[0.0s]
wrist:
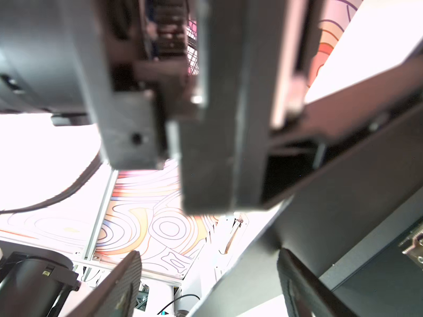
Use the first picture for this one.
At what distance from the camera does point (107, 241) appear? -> 616 mm
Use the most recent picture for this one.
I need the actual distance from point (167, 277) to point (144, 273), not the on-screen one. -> 90 mm
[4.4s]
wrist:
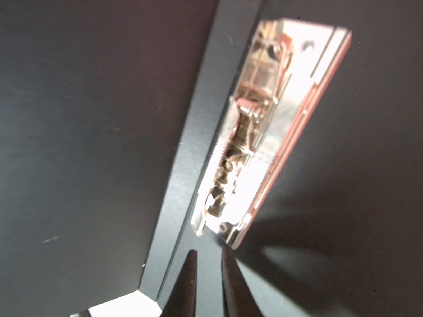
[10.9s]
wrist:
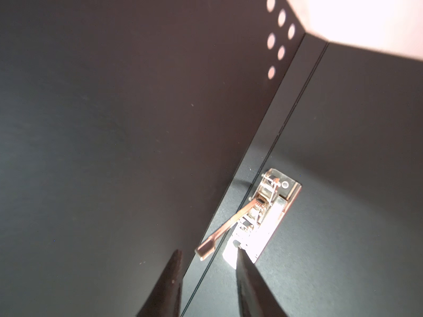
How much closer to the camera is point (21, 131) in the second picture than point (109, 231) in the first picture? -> 538 mm
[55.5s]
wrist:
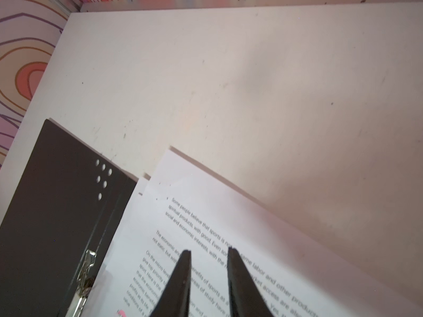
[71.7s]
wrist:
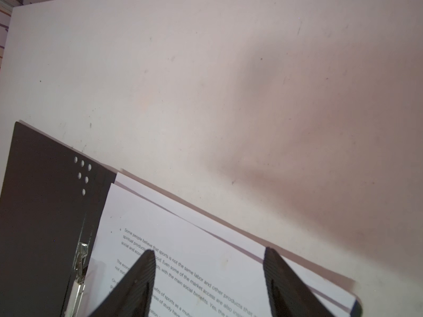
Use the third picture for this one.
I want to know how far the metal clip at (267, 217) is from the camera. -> 161 mm
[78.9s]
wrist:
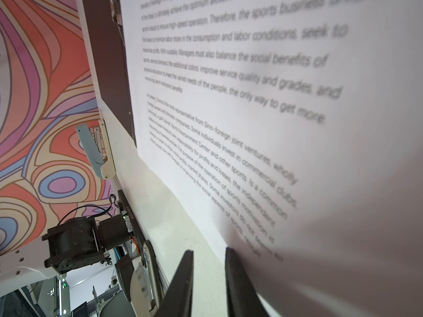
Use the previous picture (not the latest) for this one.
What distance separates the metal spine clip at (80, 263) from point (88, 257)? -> 16 mm
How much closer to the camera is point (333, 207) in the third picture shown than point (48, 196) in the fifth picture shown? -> 109 mm
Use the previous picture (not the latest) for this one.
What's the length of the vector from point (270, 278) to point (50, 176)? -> 304 mm
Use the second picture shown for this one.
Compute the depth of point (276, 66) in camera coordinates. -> 71 mm
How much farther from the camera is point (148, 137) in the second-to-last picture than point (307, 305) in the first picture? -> 108 mm
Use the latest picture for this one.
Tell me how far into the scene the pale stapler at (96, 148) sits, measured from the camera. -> 470 mm
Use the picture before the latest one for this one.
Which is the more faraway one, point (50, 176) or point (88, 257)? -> point (50, 176)
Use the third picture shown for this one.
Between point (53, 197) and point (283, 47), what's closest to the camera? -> point (53, 197)
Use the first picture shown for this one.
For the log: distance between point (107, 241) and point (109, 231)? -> 46 mm
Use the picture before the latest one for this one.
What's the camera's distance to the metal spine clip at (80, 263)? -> 207 mm
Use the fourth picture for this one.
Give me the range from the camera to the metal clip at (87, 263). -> 196 mm
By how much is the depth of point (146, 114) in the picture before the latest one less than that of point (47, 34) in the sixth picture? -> 258 mm
